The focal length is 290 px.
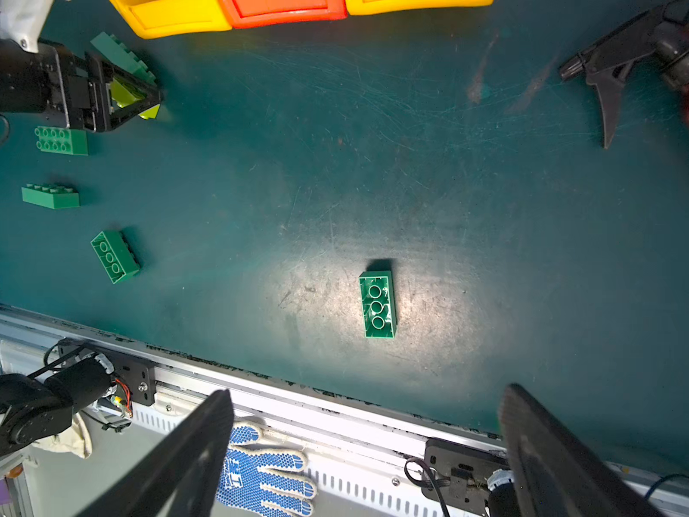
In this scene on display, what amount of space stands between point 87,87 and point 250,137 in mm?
146

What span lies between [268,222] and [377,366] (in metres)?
0.205

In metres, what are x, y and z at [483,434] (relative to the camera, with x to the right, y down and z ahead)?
(0.155, 0.182, 0.329)

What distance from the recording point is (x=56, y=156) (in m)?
0.432

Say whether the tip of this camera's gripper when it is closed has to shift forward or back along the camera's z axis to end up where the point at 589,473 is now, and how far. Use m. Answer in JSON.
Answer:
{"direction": "back", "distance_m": 0.036}

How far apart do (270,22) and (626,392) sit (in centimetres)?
46.9

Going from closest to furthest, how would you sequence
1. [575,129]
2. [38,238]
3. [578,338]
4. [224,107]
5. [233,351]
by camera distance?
[575,129] → [578,338] → [224,107] → [233,351] → [38,238]

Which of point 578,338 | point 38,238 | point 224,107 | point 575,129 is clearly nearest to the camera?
point 575,129

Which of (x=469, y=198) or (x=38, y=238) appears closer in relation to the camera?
(x=469, y=198)

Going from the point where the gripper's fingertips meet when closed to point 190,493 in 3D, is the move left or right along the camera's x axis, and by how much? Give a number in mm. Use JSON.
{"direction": "left", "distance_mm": 44}

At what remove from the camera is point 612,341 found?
0.263 m

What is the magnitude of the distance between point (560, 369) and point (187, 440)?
0.330 metres

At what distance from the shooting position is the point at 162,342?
1.474 ft

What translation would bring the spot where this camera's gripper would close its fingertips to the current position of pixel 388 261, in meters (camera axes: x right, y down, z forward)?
(0.046, -0.042, 0.214)

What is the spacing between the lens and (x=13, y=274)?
1.731ft

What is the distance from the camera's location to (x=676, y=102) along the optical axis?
21.0 centimetres

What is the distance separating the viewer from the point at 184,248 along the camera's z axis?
0.395 meters

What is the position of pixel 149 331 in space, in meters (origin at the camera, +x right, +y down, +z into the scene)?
(-0.291, 0.101, 0.452)

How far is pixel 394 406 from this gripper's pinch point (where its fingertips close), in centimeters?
28.6

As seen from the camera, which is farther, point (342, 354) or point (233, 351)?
point (233, 351)

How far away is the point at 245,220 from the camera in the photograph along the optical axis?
0.356 metres

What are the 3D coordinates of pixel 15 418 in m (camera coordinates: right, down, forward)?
(-0.375, 0.170, 0.358)

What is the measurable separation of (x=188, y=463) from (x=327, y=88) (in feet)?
0.987

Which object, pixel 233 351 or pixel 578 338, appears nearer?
pixel 578 338

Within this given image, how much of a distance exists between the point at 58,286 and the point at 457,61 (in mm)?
655

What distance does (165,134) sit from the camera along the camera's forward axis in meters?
0.364

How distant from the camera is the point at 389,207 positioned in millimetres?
298
